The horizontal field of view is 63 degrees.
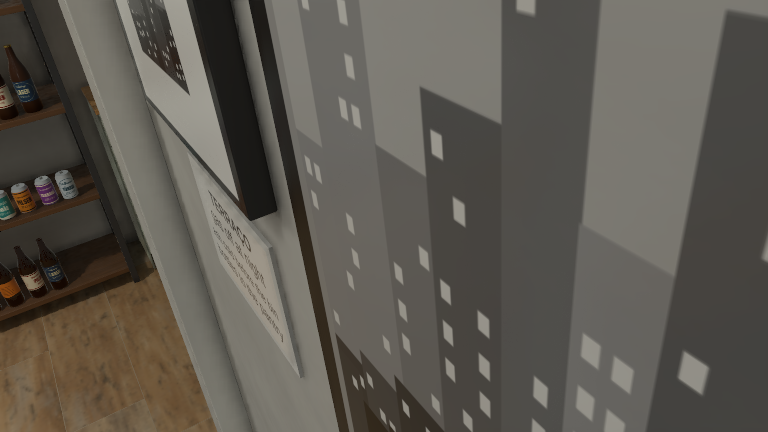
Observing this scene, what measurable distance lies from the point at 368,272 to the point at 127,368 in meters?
2.612

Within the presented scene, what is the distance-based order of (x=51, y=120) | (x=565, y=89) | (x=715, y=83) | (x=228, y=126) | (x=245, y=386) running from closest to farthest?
1. (x=715, y=83)
2. (x=565, y=89)
3. (x=228, y=126)
4. (x=245, y=386)
5. (x=51, y=120)

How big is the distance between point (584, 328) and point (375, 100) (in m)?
0.112

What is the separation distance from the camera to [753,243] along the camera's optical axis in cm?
11.9

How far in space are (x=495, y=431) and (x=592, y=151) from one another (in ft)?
0.464

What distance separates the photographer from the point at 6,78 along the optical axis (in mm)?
2807

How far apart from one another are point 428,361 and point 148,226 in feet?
2.814

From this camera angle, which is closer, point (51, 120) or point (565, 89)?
point (565, 89)

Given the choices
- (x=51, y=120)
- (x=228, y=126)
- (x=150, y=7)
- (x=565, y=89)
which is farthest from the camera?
(x=51, y=120)

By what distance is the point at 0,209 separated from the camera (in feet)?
8.777

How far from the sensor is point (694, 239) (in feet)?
0.428

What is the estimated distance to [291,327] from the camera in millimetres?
627

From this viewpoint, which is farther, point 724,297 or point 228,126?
point 228,126

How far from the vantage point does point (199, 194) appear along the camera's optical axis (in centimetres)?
83.3

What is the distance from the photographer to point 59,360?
8.849 ft

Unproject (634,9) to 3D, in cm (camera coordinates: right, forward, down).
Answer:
(4.9, 12.3, -4.1)

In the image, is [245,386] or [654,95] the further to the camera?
[245,386]

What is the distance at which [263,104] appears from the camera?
445 millimetres

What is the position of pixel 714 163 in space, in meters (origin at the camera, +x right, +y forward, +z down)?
(0.063, 0.120, -0.010)

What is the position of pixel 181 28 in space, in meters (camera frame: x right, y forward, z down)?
(-0.149, 0.462, -0.138)

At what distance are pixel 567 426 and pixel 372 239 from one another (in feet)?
0.397

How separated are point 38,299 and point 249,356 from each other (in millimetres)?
2390

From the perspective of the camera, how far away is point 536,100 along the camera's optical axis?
15.7 cm
